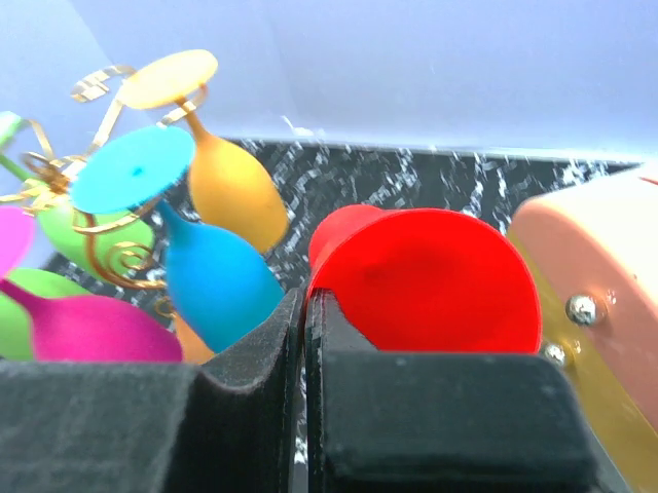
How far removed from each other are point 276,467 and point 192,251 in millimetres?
226

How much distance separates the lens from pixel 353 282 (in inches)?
6.58

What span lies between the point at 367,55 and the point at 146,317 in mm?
521

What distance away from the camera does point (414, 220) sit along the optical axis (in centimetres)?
15.4

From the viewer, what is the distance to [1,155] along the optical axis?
336mm

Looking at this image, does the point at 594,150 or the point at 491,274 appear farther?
the point at 594,150

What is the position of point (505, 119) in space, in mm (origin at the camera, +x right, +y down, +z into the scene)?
(274, -204, 626)

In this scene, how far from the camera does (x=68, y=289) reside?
0.340m

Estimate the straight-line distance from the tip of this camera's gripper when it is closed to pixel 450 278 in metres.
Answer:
0.058

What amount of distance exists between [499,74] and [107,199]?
561 millimetres

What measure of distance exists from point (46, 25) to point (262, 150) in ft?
1.415

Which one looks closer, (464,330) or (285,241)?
(464,330)

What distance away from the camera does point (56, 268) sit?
0.732 meters

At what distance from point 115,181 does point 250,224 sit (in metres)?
0.147

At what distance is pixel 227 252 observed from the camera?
28.6 centimetres

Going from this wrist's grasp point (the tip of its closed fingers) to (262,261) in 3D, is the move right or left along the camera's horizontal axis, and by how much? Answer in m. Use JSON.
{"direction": "left", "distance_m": 0.044}

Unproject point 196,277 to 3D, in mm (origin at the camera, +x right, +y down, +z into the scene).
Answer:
(-91, 19, 276)

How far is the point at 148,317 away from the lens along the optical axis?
0.311 meters

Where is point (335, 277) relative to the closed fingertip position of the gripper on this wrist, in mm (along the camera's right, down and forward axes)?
(10, -6, 14)

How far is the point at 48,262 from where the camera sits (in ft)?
2.452

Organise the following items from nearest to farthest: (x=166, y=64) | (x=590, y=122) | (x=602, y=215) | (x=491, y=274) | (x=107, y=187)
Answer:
(x=491, y=274) < (x=107, y=187) < (x=602, y=215) < (x=166, y=64) < (x=590, y=122)

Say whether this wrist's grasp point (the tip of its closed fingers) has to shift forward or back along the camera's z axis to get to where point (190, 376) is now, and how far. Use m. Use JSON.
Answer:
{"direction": "back", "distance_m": 0.117}

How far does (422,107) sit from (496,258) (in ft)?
1.893

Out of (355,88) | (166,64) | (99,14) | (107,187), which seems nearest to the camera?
(107,187)

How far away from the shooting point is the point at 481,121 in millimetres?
643

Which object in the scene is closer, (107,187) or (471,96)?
(107,187)

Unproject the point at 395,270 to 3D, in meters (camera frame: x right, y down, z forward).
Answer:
(0.027, 0.008, 0.169)
